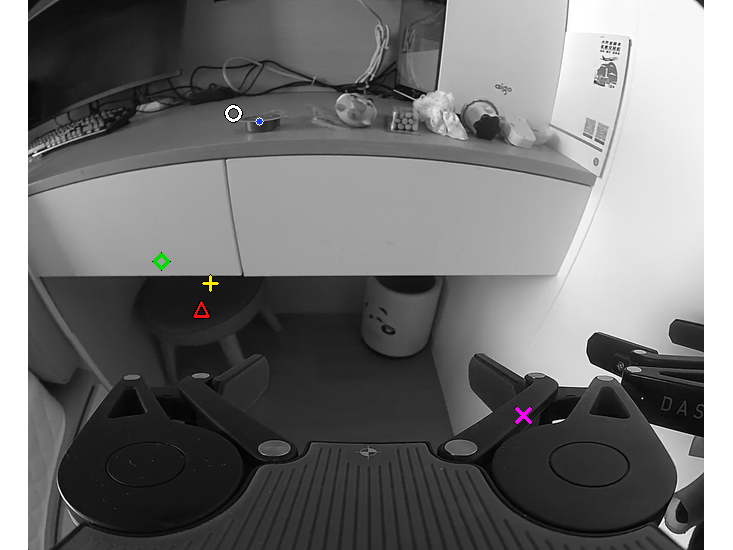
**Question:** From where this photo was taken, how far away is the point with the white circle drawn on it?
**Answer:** 17.3 in

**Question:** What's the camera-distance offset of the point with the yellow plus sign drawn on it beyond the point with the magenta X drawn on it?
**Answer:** 28.7 in

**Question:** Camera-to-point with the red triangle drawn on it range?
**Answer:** 28.7 in

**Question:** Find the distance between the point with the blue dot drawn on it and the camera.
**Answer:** 12.1 in

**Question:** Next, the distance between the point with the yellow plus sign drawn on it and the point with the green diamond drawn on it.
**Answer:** 18.4 in

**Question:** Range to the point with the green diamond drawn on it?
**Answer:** 14.2 in

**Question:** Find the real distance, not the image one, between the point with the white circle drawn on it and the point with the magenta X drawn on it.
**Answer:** 21.3 in

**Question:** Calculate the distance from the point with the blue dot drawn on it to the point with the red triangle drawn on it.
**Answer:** 22.7 in

